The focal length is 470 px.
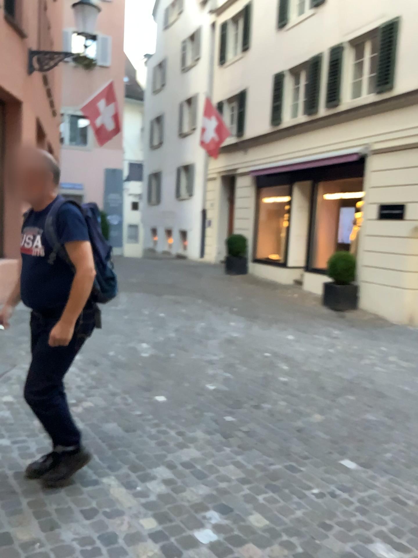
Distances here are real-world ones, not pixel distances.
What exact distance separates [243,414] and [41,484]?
1814 millimetres

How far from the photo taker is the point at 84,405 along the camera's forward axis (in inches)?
136

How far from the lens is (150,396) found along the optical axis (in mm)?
3848

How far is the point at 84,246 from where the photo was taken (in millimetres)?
2135

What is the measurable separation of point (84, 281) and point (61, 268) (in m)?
0.13

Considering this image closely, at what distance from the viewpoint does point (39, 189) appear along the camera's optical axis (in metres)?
2.22

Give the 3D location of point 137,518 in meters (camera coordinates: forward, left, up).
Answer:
(2.17, 0.33, -1.13)

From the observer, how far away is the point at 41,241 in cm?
218

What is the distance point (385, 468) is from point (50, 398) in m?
2.24

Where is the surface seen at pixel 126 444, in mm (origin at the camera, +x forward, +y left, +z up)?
(2912, 506, -1060)

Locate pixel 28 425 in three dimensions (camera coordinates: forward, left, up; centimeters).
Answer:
(303, 116, -98)

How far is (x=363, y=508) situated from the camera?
8.44 feet

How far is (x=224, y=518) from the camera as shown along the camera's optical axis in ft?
7.42

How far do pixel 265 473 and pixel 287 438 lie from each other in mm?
637

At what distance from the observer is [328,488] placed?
2.74 m

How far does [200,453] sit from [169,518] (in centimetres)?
75

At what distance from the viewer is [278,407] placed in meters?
4.02
